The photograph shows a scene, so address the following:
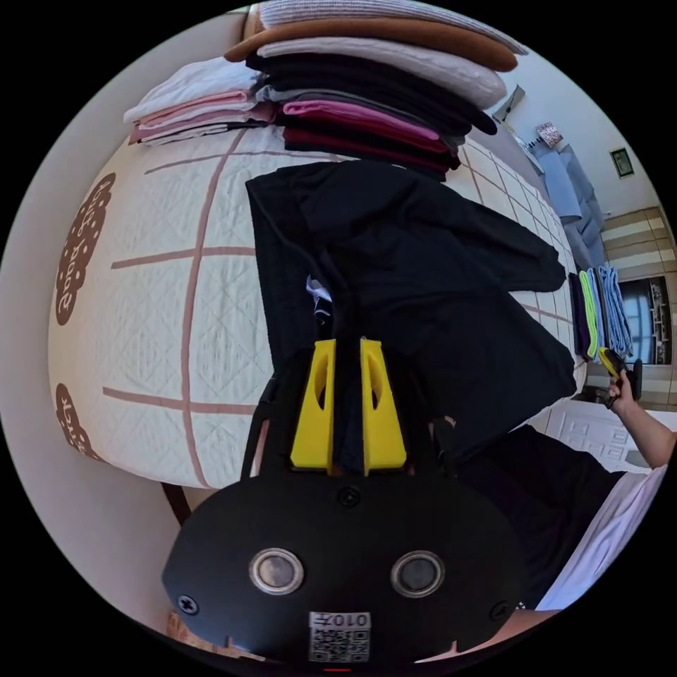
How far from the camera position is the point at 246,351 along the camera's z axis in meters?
0.26

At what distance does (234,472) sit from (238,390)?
14.4 cm

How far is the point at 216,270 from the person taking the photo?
0.25m

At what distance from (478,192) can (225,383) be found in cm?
79.6

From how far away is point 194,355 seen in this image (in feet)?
0.78

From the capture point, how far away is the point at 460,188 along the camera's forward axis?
1.252ft

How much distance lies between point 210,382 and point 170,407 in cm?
9.0

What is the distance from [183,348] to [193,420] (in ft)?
0.36

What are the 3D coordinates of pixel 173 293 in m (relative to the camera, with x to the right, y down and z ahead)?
(-0.262, -0.079, 0.236)

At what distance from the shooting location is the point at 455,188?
1.234 feet

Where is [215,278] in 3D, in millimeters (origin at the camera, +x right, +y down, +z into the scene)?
(-190, -98, 252)

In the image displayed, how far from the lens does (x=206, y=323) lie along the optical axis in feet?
0.81

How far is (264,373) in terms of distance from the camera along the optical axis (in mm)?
264

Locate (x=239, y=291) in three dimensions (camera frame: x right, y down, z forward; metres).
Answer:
(-0.150, -0.077, 0.260)

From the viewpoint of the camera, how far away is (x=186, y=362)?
0.24m

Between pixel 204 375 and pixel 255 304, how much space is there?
0.13 m

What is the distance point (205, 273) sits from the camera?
248mm

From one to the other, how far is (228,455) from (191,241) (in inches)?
13.72
